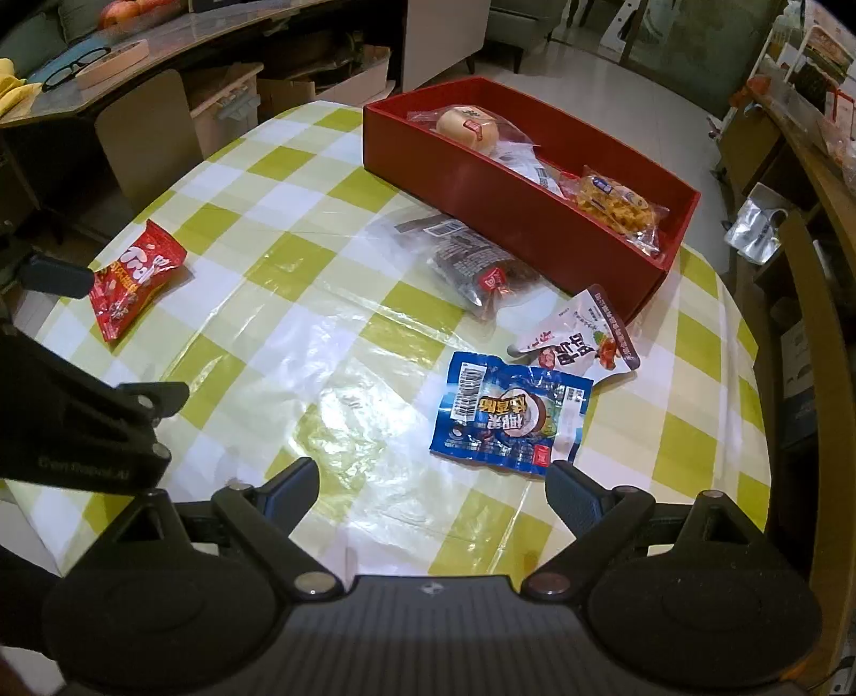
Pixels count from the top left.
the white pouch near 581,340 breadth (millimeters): 52
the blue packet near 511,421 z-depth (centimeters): 23
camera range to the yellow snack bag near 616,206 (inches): 12
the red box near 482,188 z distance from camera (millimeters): 280
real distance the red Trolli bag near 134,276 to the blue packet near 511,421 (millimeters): 312
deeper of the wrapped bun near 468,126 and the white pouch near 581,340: wrapped bun
